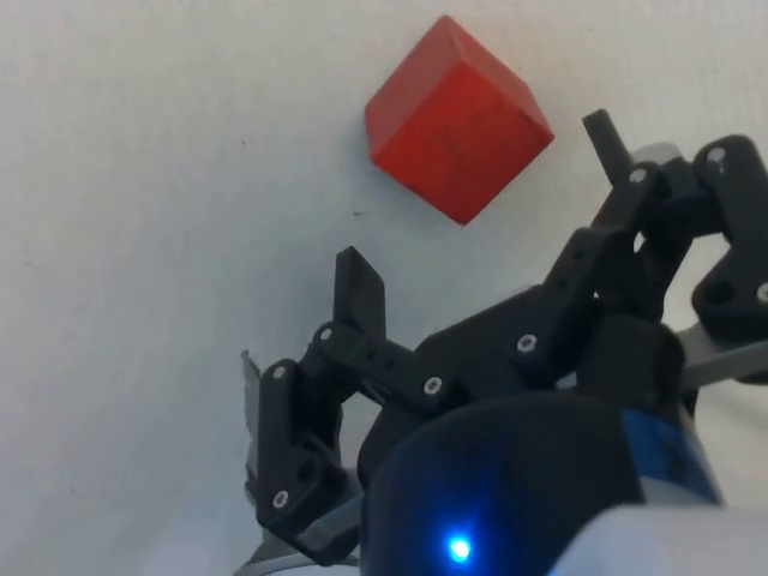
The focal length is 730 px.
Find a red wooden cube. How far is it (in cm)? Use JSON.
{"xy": [459, 117], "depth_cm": 25.8}
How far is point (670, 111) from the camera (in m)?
0.32
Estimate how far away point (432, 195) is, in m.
0.28
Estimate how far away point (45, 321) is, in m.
0.36
